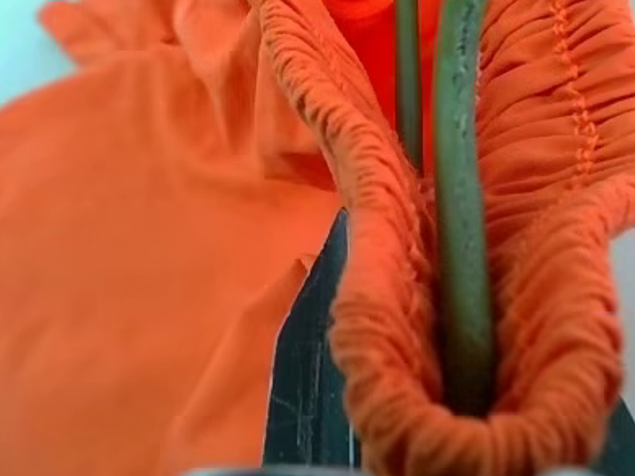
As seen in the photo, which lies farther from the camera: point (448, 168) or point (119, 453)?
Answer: Point (119, 453).
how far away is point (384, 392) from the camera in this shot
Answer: 6.5 cm.
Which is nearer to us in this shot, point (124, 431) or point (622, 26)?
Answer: Point (622, 26).
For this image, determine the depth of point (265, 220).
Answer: 24.5 cm.
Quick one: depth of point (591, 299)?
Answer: 7.0 cm.
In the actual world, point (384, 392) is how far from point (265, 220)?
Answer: 18.3 cm.
